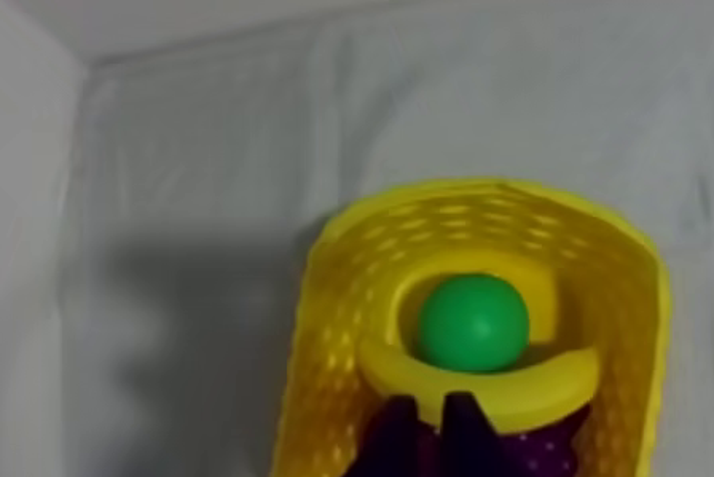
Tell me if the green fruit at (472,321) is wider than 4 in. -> no
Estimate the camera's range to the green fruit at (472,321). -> 0.348 m
